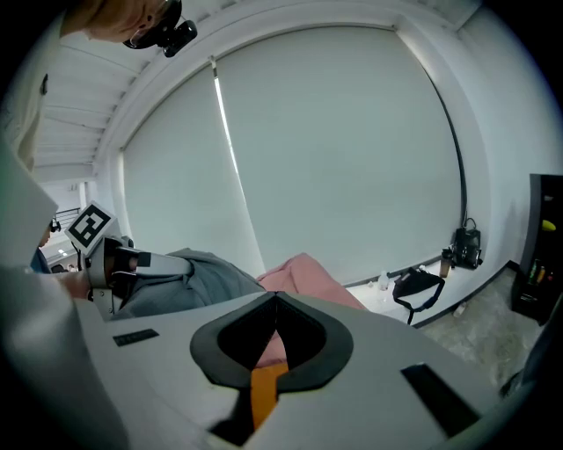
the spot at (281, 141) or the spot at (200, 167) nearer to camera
the spot at (281, 141)
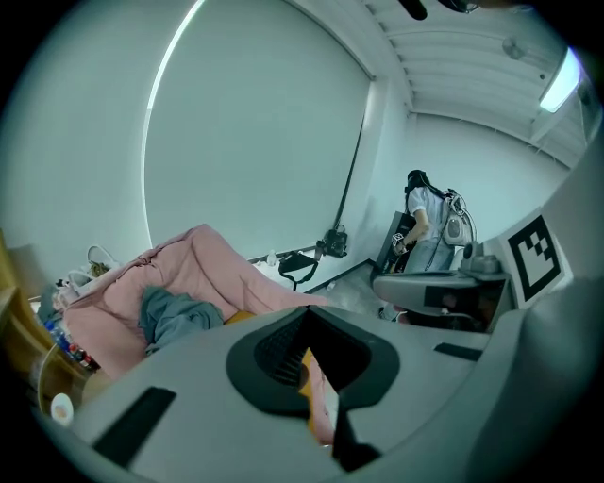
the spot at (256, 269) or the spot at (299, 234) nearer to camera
the spot at (256, 269)
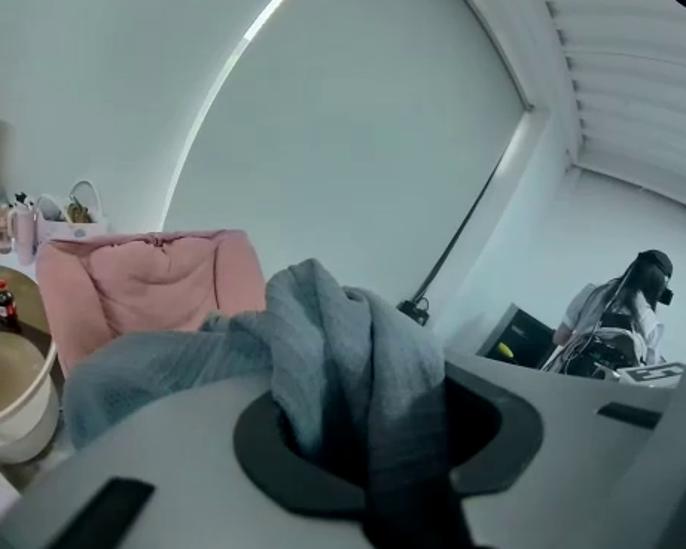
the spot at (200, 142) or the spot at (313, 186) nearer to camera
the spot at (200, 142)
